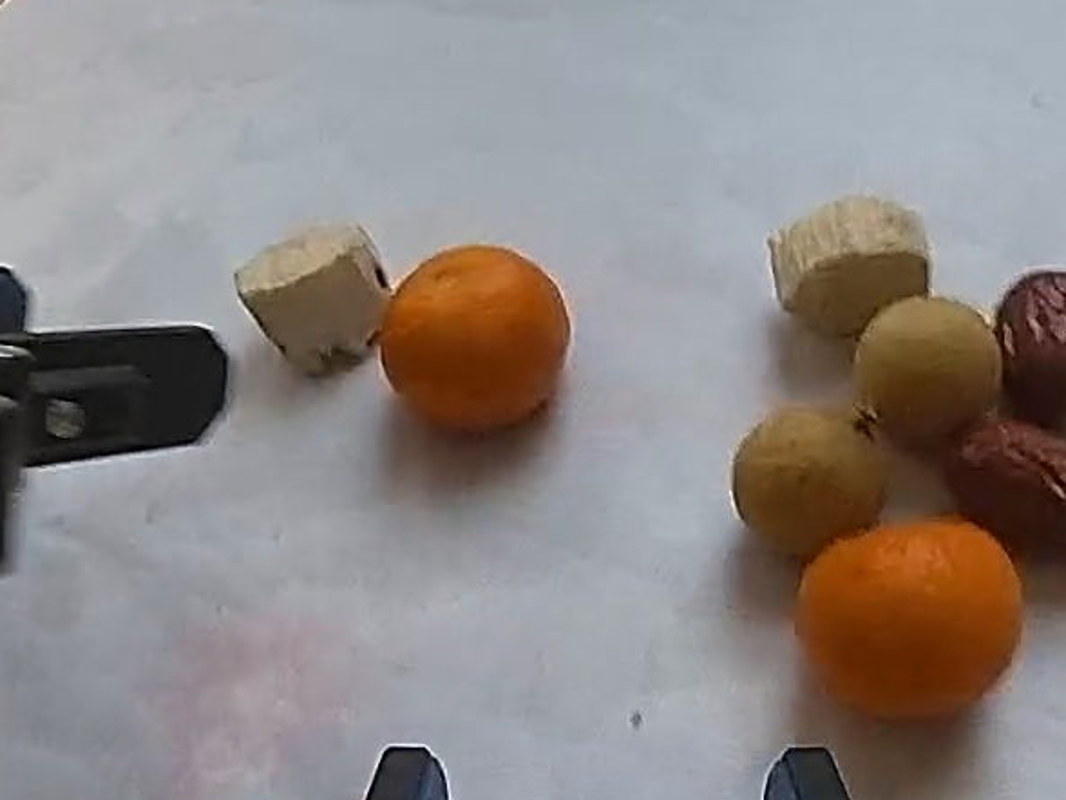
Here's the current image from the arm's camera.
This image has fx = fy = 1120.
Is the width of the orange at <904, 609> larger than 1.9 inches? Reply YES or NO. NO.
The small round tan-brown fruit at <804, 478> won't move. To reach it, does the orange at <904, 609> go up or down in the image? Up.
